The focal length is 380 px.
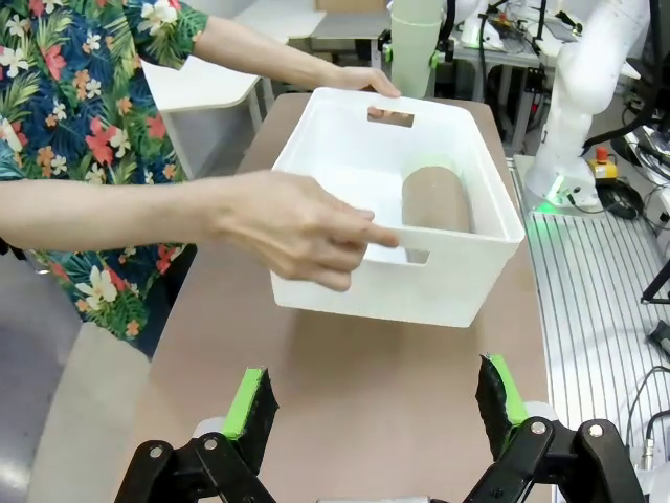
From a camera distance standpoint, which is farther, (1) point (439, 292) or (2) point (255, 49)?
(2) point (255, 49)

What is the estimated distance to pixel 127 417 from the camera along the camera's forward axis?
131.8 centimetres

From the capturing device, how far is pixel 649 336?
62.7cm

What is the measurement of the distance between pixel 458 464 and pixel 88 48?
752mm

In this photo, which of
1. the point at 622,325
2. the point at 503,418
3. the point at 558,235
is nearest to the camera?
the point at 503,418

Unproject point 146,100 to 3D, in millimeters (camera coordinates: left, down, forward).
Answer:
(320, -264, 540)

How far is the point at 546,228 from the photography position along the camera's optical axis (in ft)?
2.773

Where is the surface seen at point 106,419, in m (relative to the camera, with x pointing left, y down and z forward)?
(0.994, 0.690, 1.311)

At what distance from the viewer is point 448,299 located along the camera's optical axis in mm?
388

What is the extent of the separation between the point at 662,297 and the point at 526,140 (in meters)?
1.986

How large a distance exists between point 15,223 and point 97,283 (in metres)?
0.264

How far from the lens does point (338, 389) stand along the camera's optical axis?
50.0 centimetres

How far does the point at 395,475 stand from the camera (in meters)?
0.420

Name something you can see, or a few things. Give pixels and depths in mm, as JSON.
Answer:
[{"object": "white basket", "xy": [419, 284], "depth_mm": 375}, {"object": "brown table", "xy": [345, 398], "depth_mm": 491}]

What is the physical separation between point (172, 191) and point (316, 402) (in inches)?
13.35

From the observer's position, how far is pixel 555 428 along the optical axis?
0.287 ft

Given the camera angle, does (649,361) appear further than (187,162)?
No

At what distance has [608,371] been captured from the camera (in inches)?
23.54
